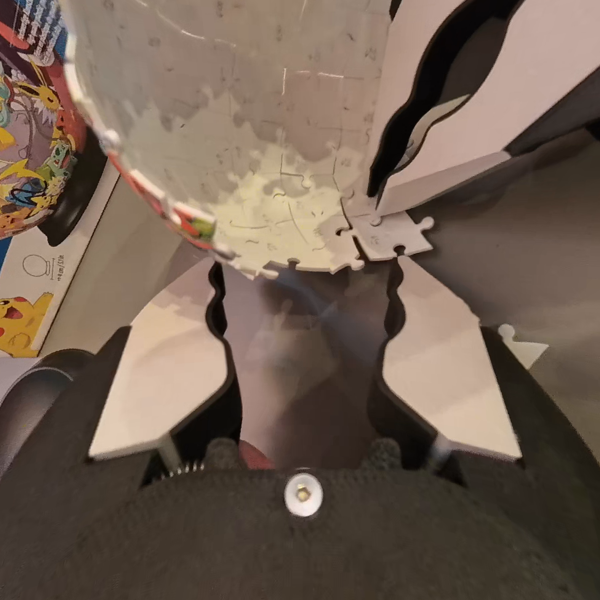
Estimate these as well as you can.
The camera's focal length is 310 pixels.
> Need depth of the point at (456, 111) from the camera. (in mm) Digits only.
89
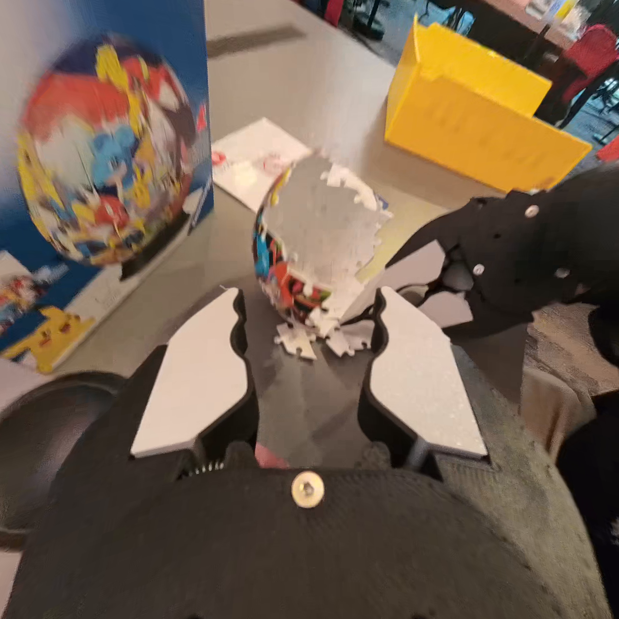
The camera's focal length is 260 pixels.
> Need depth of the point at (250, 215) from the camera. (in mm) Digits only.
269
